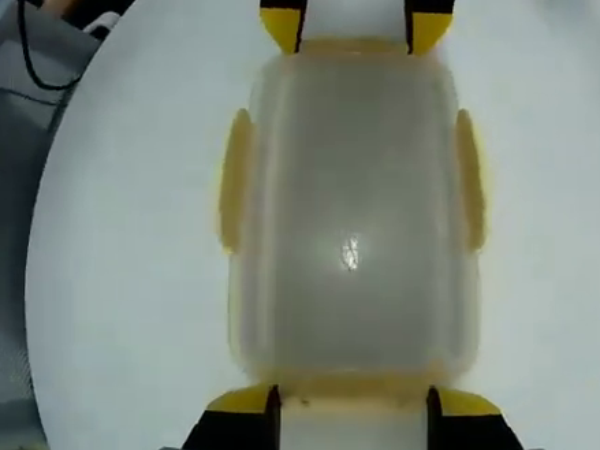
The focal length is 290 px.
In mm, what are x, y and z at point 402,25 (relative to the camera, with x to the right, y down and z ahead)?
(62, -142, 157)

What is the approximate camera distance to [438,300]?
4.41 inches

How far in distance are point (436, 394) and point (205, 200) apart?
137 mm

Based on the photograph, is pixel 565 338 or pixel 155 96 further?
pixel 155 96

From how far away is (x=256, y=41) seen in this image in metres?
0.170

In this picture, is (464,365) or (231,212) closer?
(464,365)

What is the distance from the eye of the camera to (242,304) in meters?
0.127

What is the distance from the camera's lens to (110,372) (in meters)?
0.132

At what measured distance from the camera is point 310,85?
147mm

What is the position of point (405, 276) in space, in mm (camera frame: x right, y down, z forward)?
(45, 22, 117)

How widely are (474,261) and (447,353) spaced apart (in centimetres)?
4.4

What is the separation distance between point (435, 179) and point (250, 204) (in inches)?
3.47

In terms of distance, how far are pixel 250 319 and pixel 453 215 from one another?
0.104 metres

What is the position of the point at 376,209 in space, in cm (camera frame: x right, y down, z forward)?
(3.4, -0.7, 12.6)

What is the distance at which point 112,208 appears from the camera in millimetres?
156

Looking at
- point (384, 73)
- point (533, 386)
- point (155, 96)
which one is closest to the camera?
point (533, 386)

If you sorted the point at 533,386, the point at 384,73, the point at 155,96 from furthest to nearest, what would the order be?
1. the point at 155,96
2. the point at 384,73
3. the point at 533,386

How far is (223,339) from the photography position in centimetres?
12.5

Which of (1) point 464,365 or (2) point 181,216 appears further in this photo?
(2) point 181,216

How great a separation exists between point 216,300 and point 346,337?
0.063m

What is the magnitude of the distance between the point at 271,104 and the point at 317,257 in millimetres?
89

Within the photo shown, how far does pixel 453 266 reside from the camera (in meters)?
0.114

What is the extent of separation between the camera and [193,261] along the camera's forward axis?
13.7 centimetres
